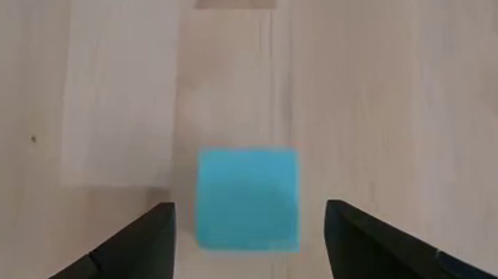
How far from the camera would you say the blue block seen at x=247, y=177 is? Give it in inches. 5 in
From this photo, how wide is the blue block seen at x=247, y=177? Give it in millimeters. 29 mm
